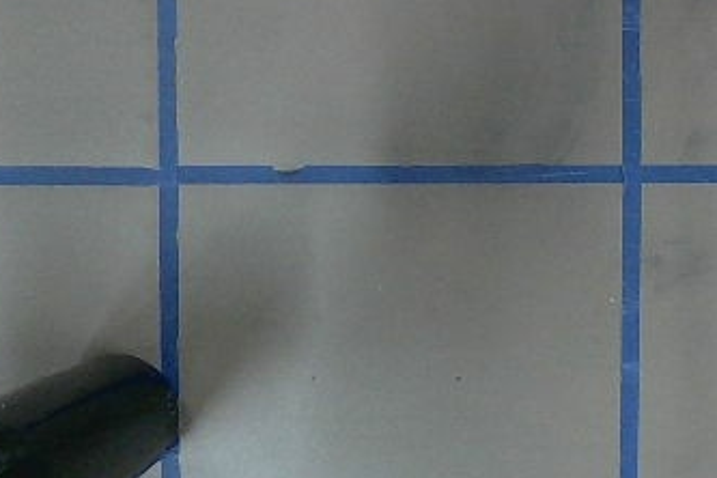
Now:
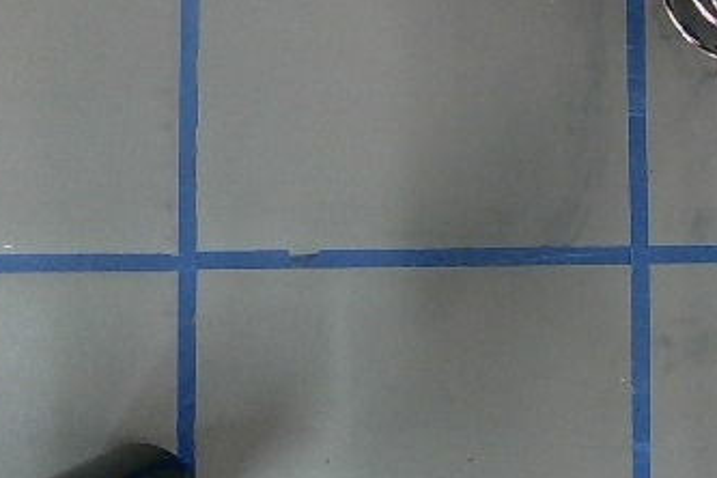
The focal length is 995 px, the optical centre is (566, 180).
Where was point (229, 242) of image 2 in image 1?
[211, 156]
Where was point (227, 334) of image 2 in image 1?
[209, 250]
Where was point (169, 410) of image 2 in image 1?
[150, 324]
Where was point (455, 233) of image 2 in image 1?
[443, 149]
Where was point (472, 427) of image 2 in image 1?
[459, 345]
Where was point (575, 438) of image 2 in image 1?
[564, 357]
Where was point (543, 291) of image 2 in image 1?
[533, 210]
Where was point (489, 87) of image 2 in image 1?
out of view
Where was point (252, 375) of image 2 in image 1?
[236, 291]
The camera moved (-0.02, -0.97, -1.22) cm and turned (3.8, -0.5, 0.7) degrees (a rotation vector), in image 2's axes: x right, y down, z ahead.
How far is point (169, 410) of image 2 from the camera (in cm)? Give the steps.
Same point in image 1: (150, 324)
Lens distortion: small
With the camera's turn undone = (150, 324) rotated by (-3.8, 0.5, -0.7) degrees = (157, 397)
Disparity in y = 397 - 410 = -13 px
Pixels from centre = 397 - 180 = 217 px
Depth = (focal length × move down - pixels from centre × move ahead) / disparity = (995 × (-0.97) - 217 × (-1.22)) / (-13) = (-965.15 - (-264.74)) / (-13) = -700.41 / (-13) = 53.9 cm
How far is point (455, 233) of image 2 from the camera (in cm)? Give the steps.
Same point in image 1: (443, 149)
Lens distortion: small
With the camera's turn undone = (443, 149) rotated by (-3.8, 0.5, -0.7) degrees = (452, 216)
Disparity in y = 216 - 233 = -17 px
Pixels from centre = 216 - 180 = 36 px
Depth = (focal length × move down - pixels from centre × move ahead) / disparity = (995 × (-0.97) - 36 × (-1.22)) / (-17) = (-965.15 - (-43.92)) / (-17) = -921.23 / (-17) = 54.2 cm
